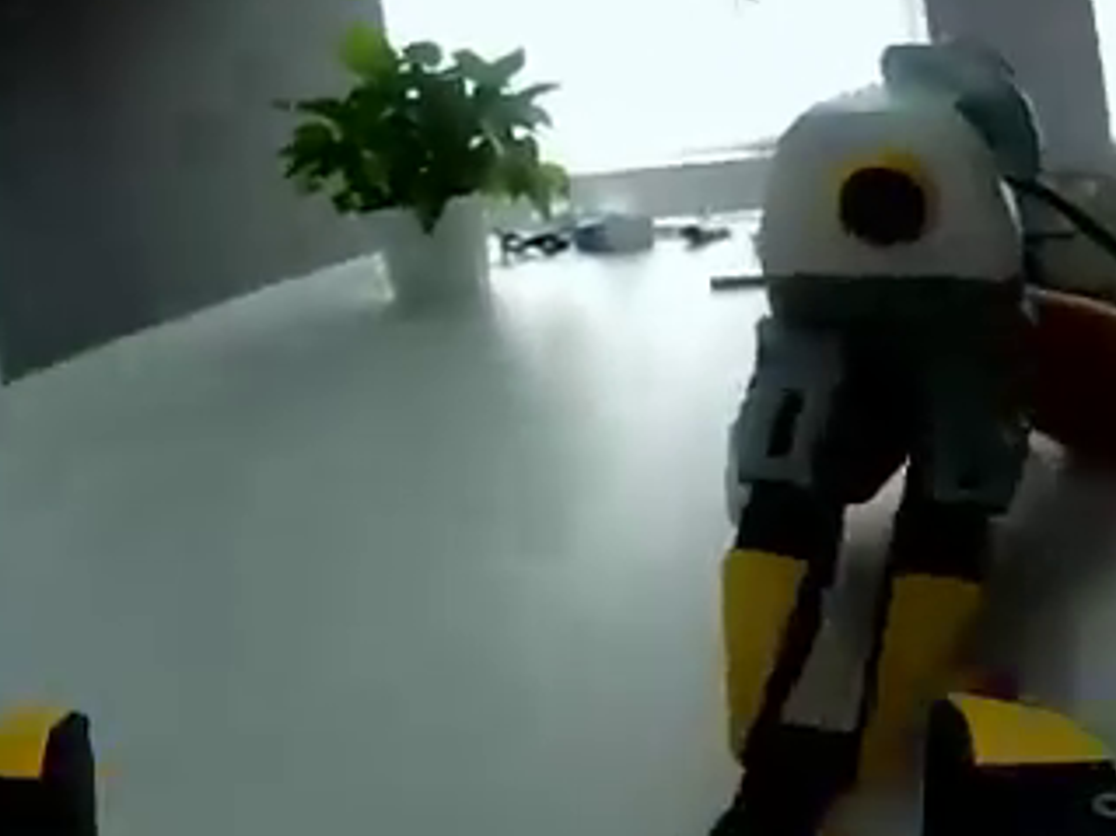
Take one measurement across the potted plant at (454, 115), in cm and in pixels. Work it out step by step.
Actual size ≈ 27.1 cm
Opposite edges: (369, 215), (508, 53)
Apparent size = √((508 − 369)² + (215 − 53)²) = 213 px
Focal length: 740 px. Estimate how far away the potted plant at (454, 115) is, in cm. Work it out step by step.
Depth = focal length × actual size ÷ apparent size = 740 × 27.1 ÷ 213 = 94.2 cm
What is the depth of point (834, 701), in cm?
18.0
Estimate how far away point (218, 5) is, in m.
2.387
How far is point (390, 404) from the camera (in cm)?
52.8
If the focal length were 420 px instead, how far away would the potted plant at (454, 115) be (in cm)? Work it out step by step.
Depth = focal length × actual size ÷ apparent size = 420 × 27.1 ÷ 213 = 53.4 cm
